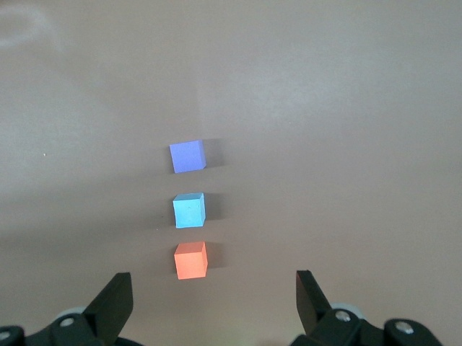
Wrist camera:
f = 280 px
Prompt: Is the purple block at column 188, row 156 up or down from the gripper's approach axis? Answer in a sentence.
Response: To aim directly at the purple block at column 188, row 156, the end effector must shift, in its own frame, up.

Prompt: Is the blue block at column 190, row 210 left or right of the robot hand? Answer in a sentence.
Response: In the photo, the blue block at column 190, row 210 is found to the left of the gripper.

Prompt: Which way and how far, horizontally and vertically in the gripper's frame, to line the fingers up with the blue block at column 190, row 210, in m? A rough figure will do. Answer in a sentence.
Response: In the gripper's frame, pointing the fingers straight at the blue block at column 190, row 210 calls for a shift of 0.07 metres left and 0.06 metres down.

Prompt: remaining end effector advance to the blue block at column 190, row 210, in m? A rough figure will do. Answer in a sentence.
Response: Along the tool axis, the blue block at column 190, row 210 sits beyond the tool tip by 0.42 metres.

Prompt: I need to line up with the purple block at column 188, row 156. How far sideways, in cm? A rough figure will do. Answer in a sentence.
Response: Seen from the wrist camera, the purple block at column 188, row 156 is offset from the fingertips by 8 centimetres left.

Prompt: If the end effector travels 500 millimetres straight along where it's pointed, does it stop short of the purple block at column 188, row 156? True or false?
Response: false

